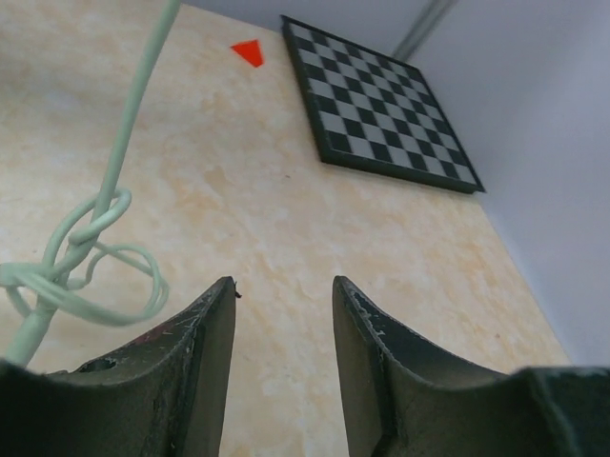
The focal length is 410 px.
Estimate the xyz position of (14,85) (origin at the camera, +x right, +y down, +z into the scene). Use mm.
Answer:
(-274, -135, 378)

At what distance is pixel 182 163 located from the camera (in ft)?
1.396

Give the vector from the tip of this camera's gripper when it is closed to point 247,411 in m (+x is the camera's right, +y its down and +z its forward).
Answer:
(-0.038, 0.122, 0.170)

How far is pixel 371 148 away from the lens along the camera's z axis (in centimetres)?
58.0

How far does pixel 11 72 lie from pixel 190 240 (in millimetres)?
237

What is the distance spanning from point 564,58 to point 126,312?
682mm

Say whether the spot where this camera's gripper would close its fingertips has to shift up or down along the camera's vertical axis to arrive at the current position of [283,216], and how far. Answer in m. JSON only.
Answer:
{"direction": "up", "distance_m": 0.035}

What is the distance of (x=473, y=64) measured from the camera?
0.740 meters

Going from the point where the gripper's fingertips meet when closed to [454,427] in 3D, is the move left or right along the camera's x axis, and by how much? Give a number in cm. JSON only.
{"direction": "right", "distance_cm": 2.5}

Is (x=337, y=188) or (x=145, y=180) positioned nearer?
(x=145, y=180)

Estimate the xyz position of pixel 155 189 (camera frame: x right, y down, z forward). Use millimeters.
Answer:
(-143, -37, 392)

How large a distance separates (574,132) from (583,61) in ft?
0.332

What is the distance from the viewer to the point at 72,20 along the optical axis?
462mm

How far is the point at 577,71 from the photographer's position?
60.0 centimetres

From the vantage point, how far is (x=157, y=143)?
0.424m

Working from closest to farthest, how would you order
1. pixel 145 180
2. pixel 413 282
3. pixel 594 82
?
pixel 145 180 → pixel 413 282 → pixel 594 82

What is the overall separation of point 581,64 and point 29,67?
2.307ft

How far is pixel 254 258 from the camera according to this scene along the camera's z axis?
0.404 m

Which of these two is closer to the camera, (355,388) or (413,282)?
(355,388)

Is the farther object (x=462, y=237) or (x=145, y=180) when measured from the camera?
(x=462, y=237)

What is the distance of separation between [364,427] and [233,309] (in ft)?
0.208

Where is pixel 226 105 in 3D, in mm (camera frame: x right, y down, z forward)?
(-98, -153, 511)

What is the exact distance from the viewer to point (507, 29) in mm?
689

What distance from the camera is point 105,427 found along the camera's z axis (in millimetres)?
49

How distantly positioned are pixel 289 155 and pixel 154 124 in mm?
163

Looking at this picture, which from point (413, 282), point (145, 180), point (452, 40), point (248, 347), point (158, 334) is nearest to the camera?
point (158, 334)

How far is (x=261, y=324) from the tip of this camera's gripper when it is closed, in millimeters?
230
